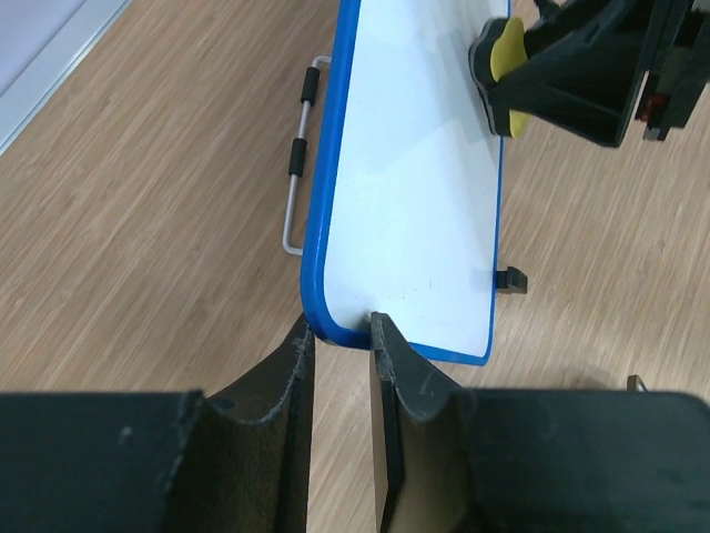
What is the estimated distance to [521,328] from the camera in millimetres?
322

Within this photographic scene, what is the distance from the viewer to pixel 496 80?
247 millimetres

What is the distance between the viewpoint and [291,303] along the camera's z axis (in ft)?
0.97

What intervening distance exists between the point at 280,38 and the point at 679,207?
357 millimetres

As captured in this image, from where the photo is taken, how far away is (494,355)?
314 mm

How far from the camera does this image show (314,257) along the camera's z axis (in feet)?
0.39

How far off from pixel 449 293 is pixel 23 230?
26.6cm

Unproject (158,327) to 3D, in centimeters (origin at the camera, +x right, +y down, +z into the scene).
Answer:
(-12.6, 3.7, 27.7)

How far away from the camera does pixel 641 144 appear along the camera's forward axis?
371 millimetres

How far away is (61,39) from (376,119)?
0.28 metres

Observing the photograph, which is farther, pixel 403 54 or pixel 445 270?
pixel 445 270

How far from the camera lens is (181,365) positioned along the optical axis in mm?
275

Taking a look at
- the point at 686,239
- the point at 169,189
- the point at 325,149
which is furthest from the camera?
the point at 686,239

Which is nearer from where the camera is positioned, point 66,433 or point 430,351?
point 66,433

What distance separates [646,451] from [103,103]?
1.153 ft

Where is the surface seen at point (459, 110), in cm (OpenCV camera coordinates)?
(5.7, -8.6, 23.7)

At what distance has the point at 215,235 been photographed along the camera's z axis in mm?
293
